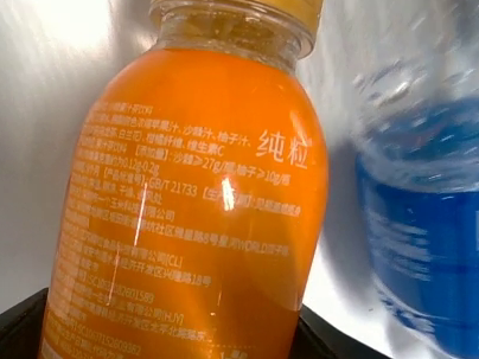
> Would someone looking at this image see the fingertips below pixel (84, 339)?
No.
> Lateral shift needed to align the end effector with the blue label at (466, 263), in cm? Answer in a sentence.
Lining my fingers up with the blue label at (466, 263) takes a sideways move of 8.7 centimetres right.
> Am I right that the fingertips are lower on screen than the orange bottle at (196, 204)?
Yes.
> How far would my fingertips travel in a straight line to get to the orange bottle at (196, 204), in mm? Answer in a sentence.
The orange bottle at (196, 204) sits 65 millimetres from the gripper's fingertips.
